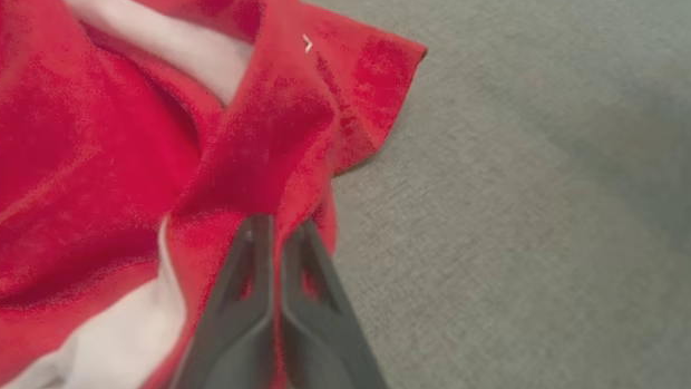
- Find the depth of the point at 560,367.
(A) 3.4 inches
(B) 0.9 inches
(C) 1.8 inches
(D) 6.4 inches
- D
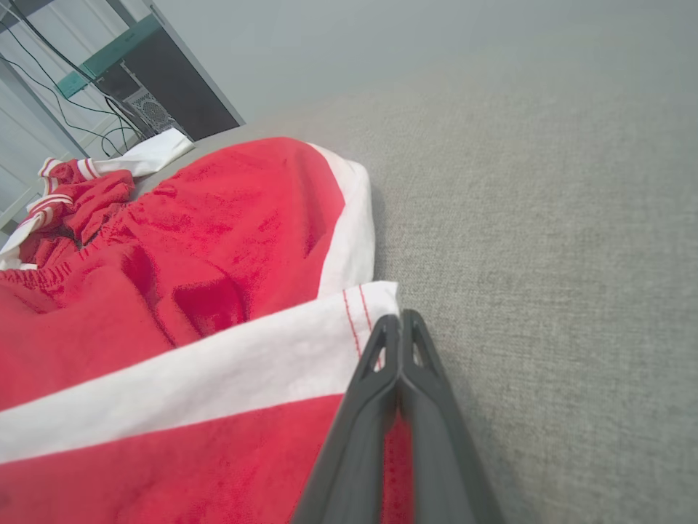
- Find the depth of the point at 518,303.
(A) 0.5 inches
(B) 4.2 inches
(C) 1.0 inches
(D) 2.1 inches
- B
